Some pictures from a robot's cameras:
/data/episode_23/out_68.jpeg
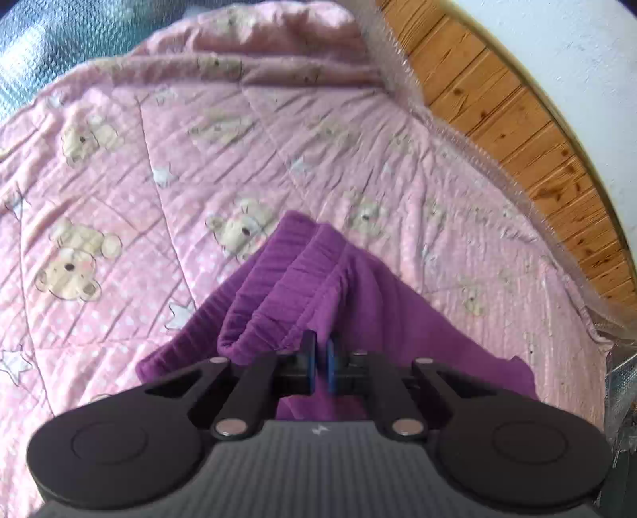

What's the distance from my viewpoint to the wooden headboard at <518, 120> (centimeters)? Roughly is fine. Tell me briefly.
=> Depth: 41 centimeters.
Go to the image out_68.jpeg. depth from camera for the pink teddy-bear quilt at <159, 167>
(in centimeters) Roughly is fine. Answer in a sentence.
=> I'd say 21 centimeters.
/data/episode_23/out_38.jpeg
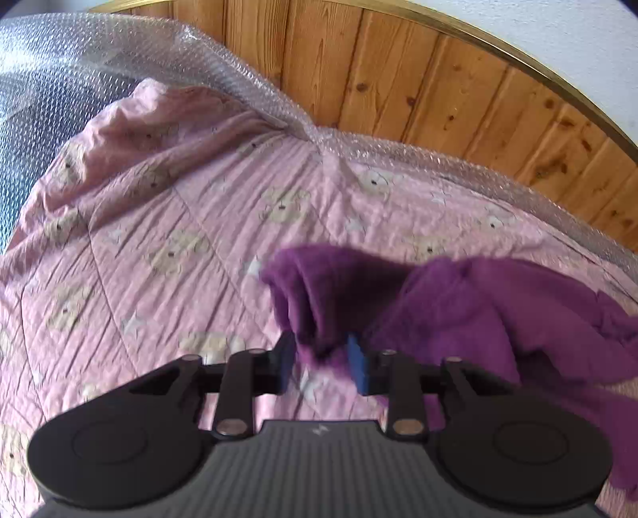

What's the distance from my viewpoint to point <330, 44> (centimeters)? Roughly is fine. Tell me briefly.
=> Approximately 29 centimeters.
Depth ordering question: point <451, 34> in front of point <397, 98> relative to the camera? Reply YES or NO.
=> YES.
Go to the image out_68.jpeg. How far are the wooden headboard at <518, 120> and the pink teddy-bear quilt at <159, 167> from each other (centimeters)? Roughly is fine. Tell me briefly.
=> roughly 58 centimeters
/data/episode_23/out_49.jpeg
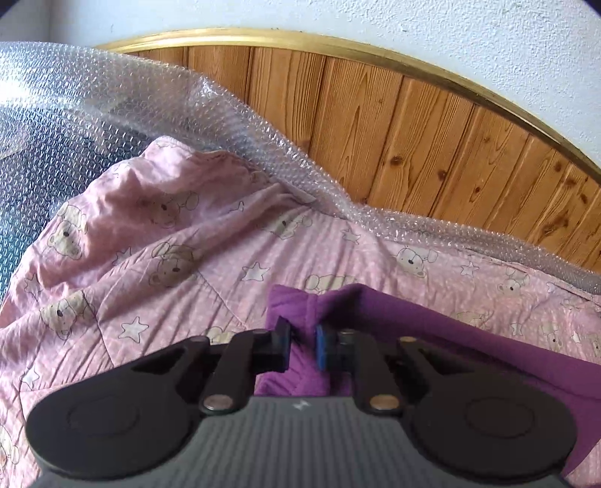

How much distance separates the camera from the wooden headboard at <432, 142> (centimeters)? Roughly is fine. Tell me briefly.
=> 30 centimeters, roughly.
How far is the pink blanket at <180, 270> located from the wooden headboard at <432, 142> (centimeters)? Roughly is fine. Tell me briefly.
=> Approximately 32 centimeters.
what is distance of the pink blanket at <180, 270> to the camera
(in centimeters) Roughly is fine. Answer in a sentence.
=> The camera is 27 centimeters from the pink blanket at <180, 270>.
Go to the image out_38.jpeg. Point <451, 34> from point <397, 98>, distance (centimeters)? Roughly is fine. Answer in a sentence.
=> The distance is about 12 centimeters.
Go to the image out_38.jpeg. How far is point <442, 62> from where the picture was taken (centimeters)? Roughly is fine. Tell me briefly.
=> Maybe 27 centimeters.
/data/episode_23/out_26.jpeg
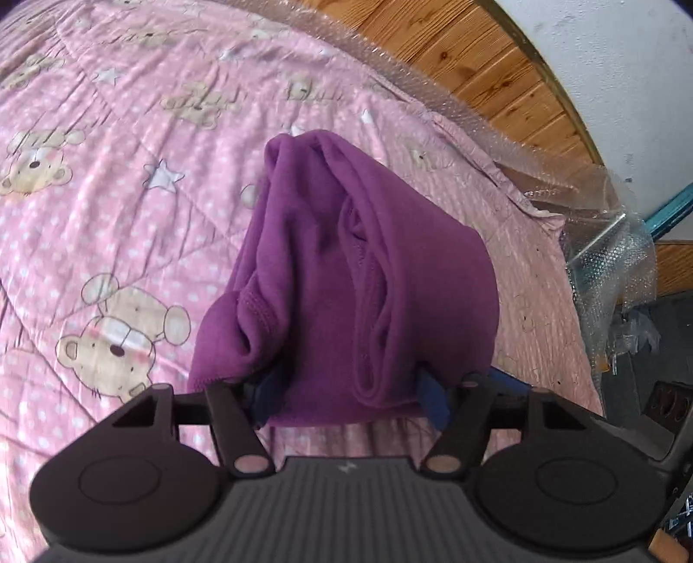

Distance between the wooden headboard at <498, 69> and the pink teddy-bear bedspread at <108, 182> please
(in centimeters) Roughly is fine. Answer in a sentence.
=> It's about 51 centimeters.
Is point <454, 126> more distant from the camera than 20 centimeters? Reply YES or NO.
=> YES.
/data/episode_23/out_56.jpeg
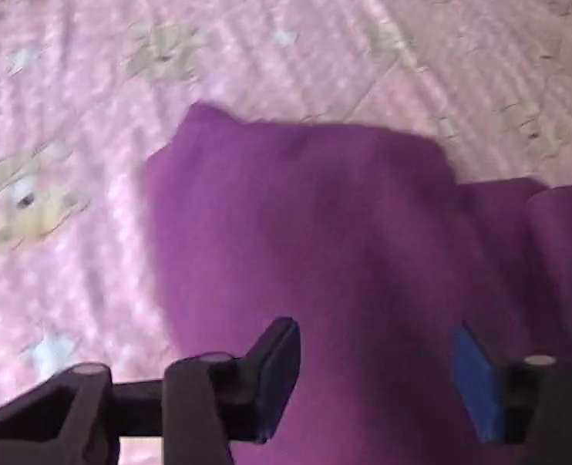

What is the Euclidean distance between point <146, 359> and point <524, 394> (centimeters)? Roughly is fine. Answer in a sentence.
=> That's roughly 18 centimeters.
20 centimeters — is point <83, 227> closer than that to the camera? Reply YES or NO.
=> NO.
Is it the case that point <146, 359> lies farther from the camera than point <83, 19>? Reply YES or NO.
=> NO.
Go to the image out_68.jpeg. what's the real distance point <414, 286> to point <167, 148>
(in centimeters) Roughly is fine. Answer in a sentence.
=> The distance is about 27 centimeters.
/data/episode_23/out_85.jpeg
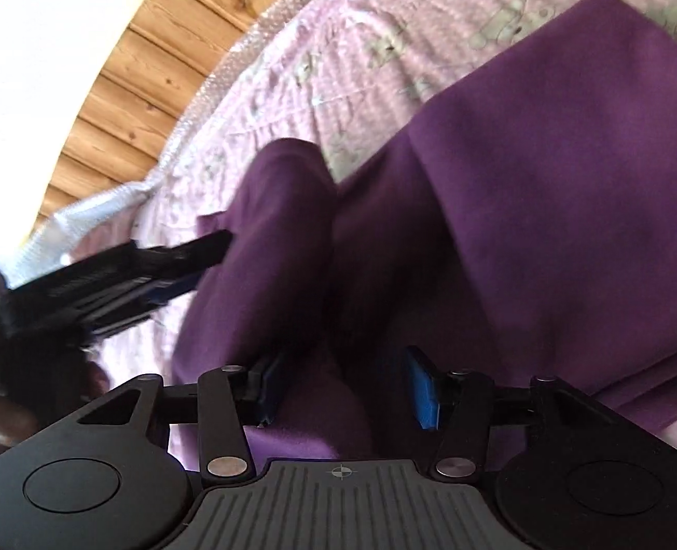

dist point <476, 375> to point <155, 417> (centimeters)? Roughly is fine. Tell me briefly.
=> About 8 centimeters apart.
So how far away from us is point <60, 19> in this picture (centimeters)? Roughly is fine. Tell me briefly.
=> Somewhere near 35 centimeters.
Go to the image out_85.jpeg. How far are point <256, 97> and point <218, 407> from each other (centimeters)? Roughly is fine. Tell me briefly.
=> Just about 48 centimeters.
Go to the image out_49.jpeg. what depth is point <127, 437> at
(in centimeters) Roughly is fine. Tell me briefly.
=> Maybe 4 centimeters.
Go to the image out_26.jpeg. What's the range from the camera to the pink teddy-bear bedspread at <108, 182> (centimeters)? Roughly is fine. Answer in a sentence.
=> It's 14 centimeters away.
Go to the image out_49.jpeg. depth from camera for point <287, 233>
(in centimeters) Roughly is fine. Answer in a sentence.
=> I'd say 34 centimeters.
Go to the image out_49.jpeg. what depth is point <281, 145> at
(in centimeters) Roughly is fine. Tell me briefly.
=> Depth: 31 centimeters.
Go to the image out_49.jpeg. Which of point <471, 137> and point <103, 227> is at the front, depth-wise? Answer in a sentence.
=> It's point <103, 227>.
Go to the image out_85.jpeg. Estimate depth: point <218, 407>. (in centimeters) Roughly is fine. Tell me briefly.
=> Roughly 8 centimeters.
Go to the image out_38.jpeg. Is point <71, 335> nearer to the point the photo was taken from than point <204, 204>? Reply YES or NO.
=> YES.
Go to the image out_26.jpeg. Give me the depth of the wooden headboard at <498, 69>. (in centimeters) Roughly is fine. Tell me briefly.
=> About 37 centimeters.
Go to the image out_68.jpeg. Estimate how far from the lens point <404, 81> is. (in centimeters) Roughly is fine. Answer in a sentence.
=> Its depth is about 42 centimeters.
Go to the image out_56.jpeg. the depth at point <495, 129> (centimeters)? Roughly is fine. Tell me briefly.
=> Maybe 39 centimeters.
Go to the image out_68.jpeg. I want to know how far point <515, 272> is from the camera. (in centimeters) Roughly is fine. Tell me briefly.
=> Depth: 44 centimeters.
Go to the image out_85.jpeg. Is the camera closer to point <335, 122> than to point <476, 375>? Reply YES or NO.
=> NO.
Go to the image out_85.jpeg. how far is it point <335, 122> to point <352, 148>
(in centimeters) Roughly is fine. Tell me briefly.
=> approx 5 centimeters
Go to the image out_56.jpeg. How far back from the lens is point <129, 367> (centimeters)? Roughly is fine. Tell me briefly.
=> Estimated at 24 centimeters.
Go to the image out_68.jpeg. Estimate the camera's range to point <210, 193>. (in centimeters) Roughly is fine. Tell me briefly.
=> 23 centimeters or so.
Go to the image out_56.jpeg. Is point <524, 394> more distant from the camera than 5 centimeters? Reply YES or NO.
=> YES.
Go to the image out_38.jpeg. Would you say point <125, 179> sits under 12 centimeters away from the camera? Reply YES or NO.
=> NO.
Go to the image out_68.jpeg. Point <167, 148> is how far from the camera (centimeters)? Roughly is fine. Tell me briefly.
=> About 22 centimeters from the camera.
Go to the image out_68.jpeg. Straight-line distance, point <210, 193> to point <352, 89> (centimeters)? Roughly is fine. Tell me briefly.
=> Estimated: 33 centimeters.
